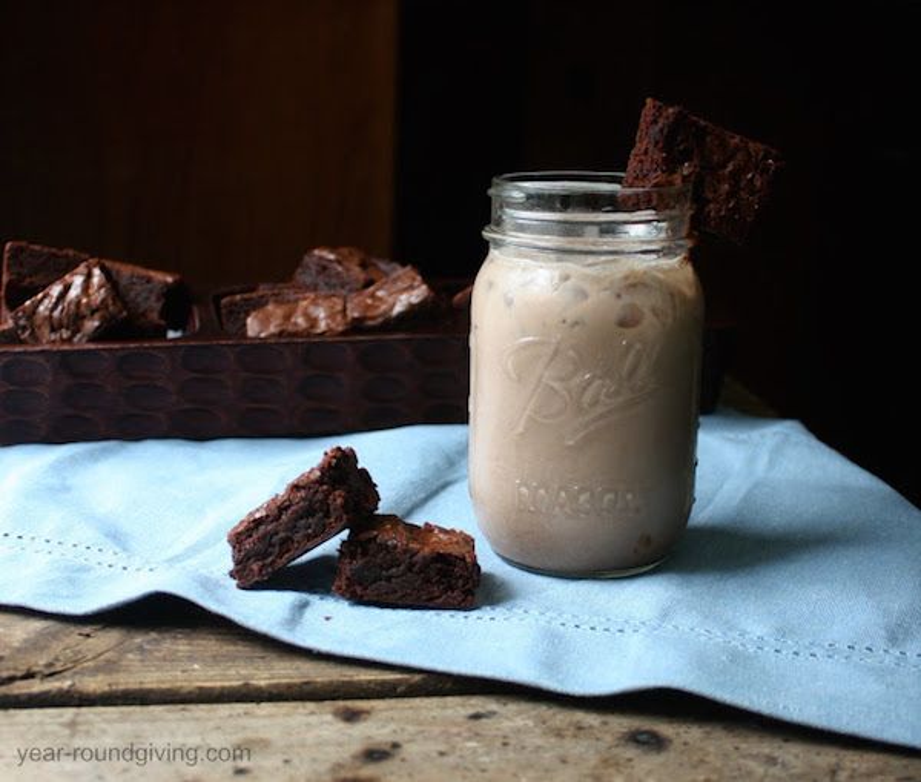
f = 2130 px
Before I go further, how long is the jar rim located at [576, 183]?
Answer: 6.7 centimetres
Before I go further, how long is the glass jar located at [584, 372]?
Answer: 13.2 centimetres
Before I go further, how long is the brownie chunk on napkin located at [301, 516]?
Answer: 5.4 centimetres
What's the z-distance of the brownie located at [705, 165] from the camera?
Answer: 71.1 centimetres
Can I get the width of the glass jar located at [584, 372]?
Answer: 7.4 centimetres
